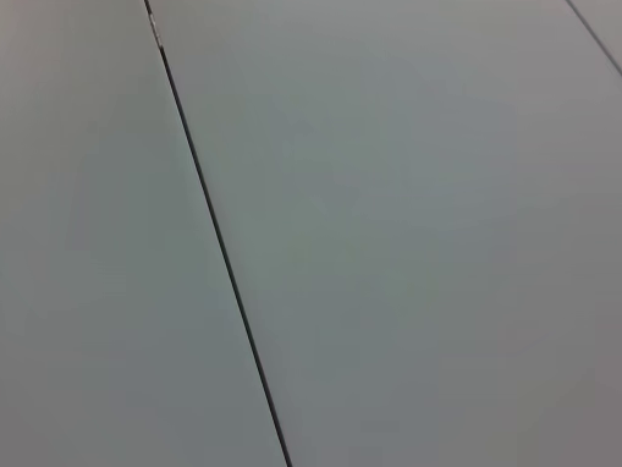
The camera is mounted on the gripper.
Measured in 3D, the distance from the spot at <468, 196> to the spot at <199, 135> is 9 inches.
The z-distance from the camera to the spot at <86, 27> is 27 inches.
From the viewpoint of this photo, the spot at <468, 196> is 25 inches away.
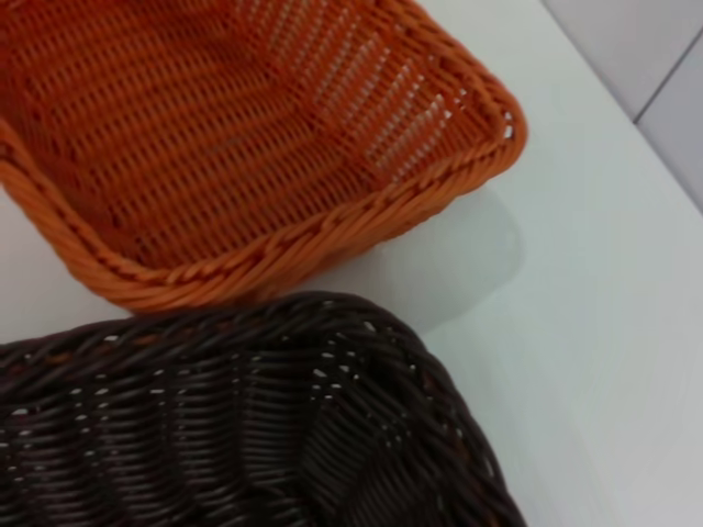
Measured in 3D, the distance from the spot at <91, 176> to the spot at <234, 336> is 6 inches.
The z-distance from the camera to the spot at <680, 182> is 17 inches.
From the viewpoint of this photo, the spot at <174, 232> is 13 inches away.
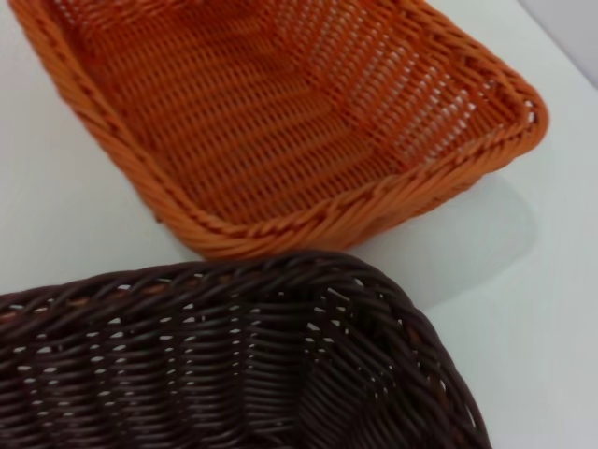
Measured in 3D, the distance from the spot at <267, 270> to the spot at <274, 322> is 1 inch.
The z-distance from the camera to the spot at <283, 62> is 16 inches.
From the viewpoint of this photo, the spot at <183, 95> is 14 inches away.
